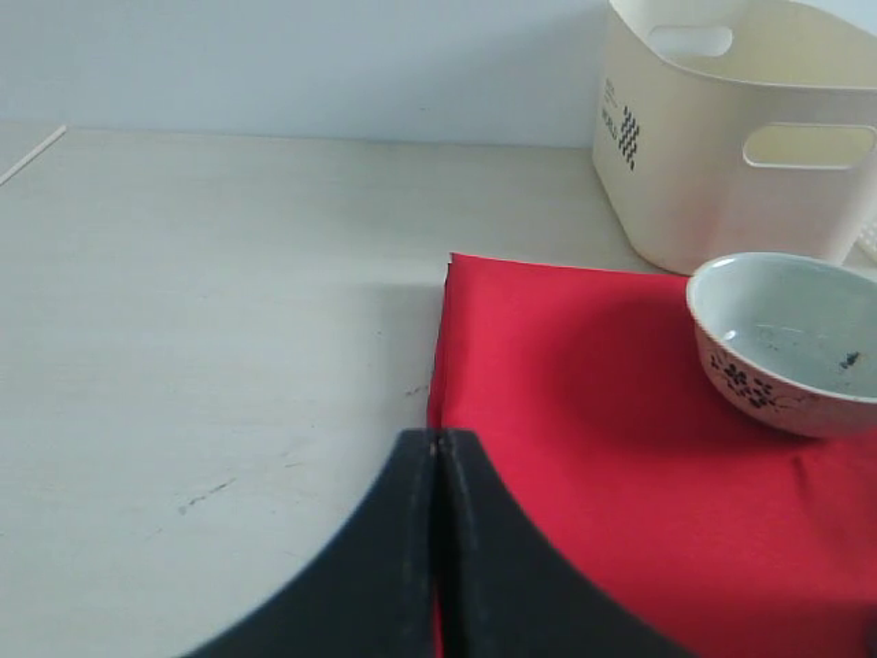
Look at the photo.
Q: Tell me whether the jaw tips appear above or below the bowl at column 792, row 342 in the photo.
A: below
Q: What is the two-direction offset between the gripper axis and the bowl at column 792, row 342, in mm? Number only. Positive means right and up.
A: +194, -82
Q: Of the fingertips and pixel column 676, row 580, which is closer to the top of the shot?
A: the fingertips
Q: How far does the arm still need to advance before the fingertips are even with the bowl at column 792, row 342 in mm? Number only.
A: 241
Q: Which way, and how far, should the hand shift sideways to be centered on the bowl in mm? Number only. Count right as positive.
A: +194
